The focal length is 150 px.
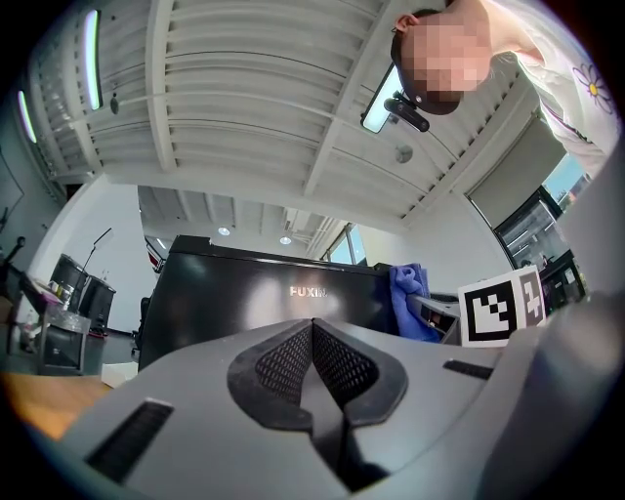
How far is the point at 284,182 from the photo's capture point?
6.265 feet

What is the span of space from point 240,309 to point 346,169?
2.07m

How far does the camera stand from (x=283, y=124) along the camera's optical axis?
1.31 meters

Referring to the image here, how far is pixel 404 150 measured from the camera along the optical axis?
46.95 inches

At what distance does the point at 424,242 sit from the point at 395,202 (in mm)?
846

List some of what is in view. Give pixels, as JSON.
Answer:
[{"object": "white ribbed ceiling", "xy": [244, 99]}]

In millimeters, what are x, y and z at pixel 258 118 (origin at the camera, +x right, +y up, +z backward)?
(-571, 1392, -1225)

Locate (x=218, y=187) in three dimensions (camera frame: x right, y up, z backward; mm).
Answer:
(-1185, 770, -1616)

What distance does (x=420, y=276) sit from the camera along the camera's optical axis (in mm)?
221

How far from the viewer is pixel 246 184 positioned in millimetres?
1728

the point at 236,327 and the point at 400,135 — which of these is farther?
the point at 400,135

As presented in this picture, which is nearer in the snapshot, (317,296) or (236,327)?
(236,327)

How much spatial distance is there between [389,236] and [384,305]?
312.2cm

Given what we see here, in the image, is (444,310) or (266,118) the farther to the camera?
(266,118)

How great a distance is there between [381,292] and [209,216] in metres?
4.98

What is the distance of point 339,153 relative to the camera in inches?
63.44

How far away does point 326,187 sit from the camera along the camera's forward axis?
204.9cm

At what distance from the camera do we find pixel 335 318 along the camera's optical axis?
0.629 ft
